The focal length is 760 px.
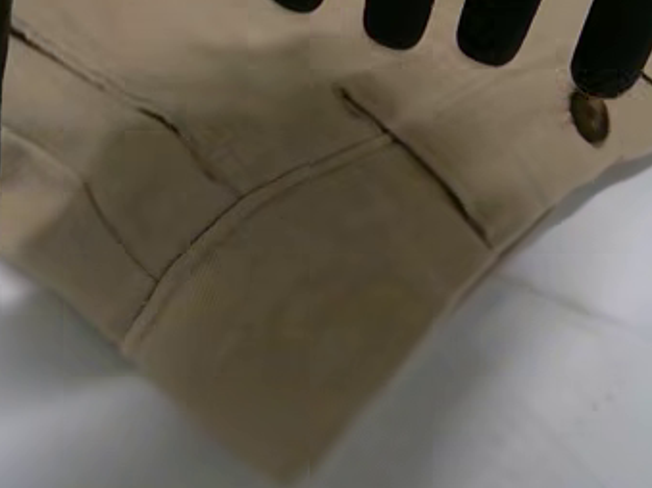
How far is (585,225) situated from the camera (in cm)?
23.4

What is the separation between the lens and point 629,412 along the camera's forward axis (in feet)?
0.612

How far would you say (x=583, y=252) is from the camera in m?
0.224

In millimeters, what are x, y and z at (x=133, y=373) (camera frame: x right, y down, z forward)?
(-36, 24, 143)

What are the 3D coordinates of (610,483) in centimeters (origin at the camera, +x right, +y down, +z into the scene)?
(6.2, 5.2, 16.9)

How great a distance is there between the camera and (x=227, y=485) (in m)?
0.136

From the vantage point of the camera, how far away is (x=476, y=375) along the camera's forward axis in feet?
0.577

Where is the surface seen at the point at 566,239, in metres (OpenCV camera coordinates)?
(0.071, -0.002, 0.225)

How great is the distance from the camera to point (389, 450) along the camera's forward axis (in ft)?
0.506

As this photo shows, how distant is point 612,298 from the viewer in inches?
8.46

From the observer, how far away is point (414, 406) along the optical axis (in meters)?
0.164

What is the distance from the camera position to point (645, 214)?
0.829 feet
